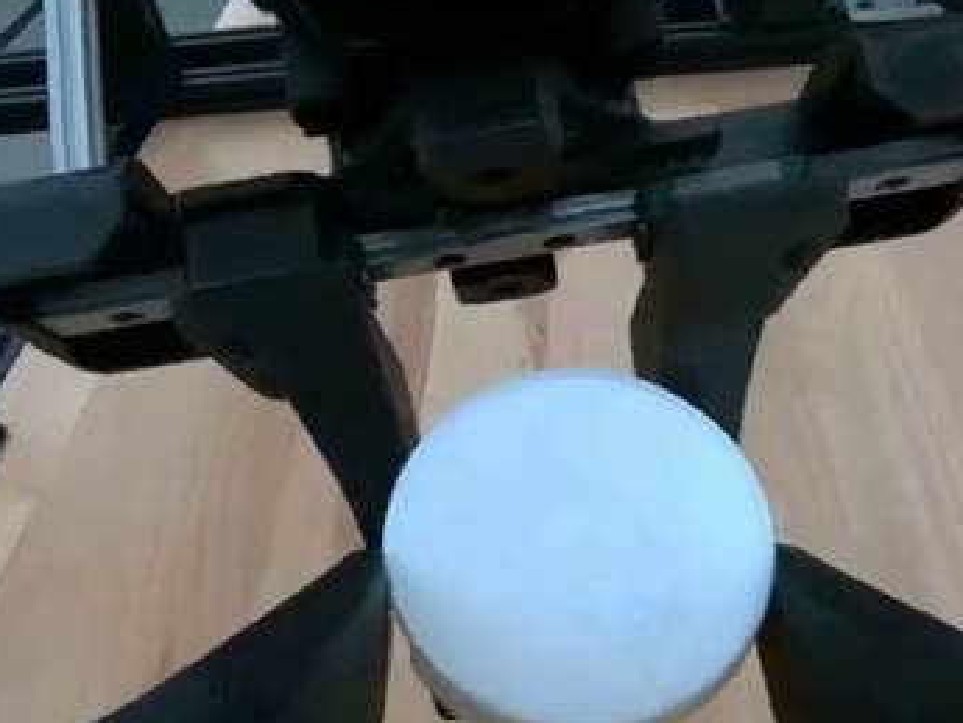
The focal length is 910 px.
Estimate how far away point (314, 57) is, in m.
0.139
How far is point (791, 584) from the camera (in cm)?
9.6
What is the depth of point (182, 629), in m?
0.283
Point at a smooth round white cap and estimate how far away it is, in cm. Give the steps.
Pixel: (579, 523)
Endpoints: (386, 554), (774, 554)
Apparent span = 774 − 386 = 388 px
Physical span ≈ 4.4 cm
Distance = focal length × physical span / apparent span = 910 × 4.4 / 388 = 10.3 cm
